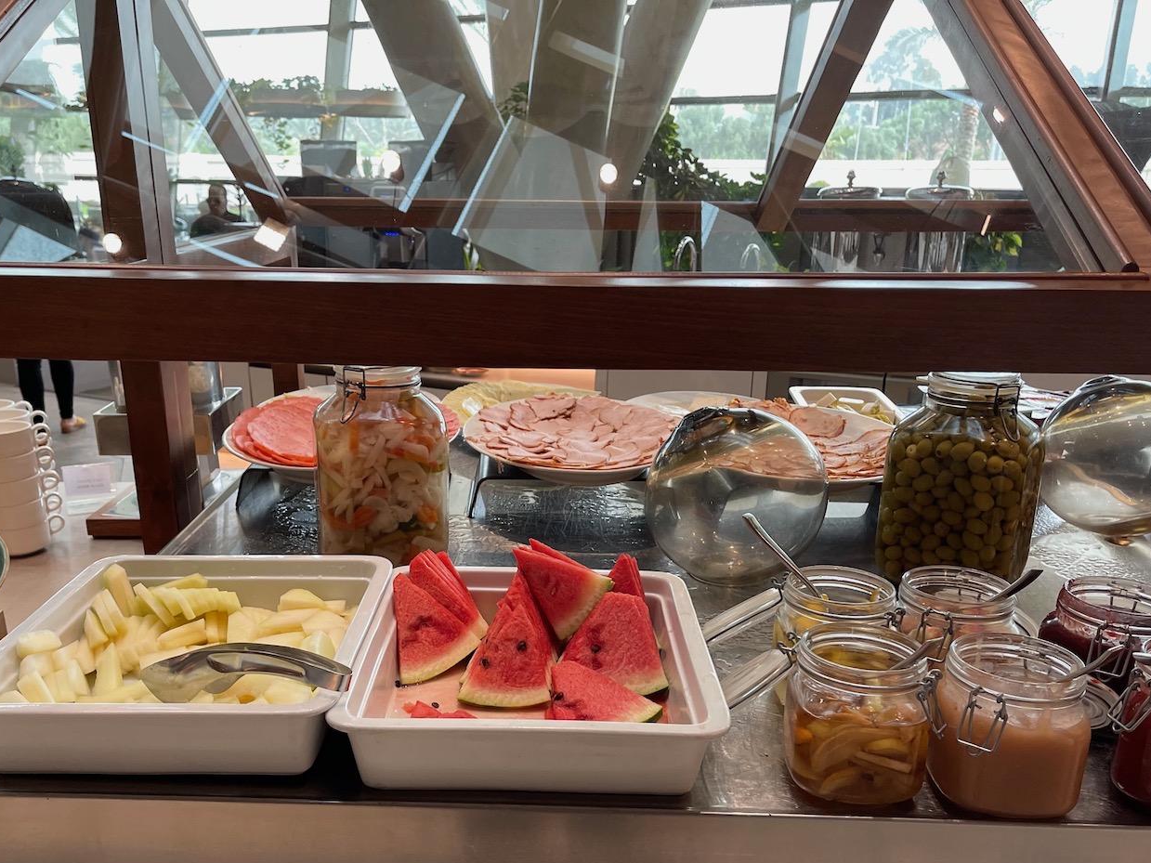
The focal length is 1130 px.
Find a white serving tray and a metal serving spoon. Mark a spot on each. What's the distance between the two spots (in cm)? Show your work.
White serving tray: at (164, 719), depth ≈ 85.8 cm
Metal serving spoon: at (234, 668), depth ≈ 91.2 cm
Offset in the image plane ≈ 5.0 cm
Depth offset = 91.2 − 85.8 = 5.4 cm
Straight-line distance = √(offset in the image plane² + depth offset²) = √(5.0² + 5.4²) = 7.4 cm
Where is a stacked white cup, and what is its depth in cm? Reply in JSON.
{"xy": [6, 470], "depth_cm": 159.4}
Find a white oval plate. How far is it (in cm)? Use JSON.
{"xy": [555, 473], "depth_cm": 134.7}
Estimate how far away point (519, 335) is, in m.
0.807
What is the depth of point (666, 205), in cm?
96.6
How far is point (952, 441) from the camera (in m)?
1.105
